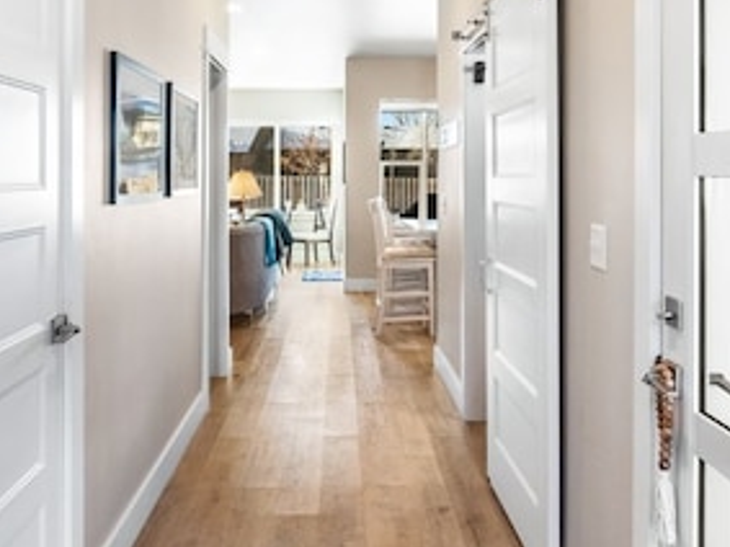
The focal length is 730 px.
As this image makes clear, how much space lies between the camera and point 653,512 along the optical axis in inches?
64.9

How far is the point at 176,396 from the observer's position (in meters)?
3.34

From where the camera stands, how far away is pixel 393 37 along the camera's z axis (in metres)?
6.88

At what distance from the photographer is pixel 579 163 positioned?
2.12m

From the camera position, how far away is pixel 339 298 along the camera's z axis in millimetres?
8061

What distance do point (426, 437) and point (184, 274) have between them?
4.78ft

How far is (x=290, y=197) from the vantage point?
1108cm

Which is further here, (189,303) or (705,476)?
(189,303)

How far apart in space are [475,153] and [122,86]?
2140mm

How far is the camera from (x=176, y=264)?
324cm

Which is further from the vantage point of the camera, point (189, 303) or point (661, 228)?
point (189, 303)

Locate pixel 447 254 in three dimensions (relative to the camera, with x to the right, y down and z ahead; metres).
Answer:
(0.51, -0.14, 4.57)

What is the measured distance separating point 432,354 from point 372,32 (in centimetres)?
307

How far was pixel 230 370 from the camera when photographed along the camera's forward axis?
4.95 m

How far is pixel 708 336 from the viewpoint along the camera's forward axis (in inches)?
58.2

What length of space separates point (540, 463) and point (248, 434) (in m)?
1.79

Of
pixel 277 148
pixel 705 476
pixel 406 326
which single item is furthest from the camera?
pixel 277 148

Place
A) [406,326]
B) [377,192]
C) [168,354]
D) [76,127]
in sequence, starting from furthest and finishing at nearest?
[377,192]
[406,326]
[168,354]
[76,127]

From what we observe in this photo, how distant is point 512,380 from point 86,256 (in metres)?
1.61

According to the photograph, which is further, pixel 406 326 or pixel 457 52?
pixel 406 326

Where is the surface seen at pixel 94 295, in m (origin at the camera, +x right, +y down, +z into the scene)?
(-0.81, 0.06, 2.16)

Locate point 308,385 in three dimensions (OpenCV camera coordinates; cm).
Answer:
(-37, 69, 470)

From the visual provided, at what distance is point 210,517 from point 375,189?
5950 millimetres
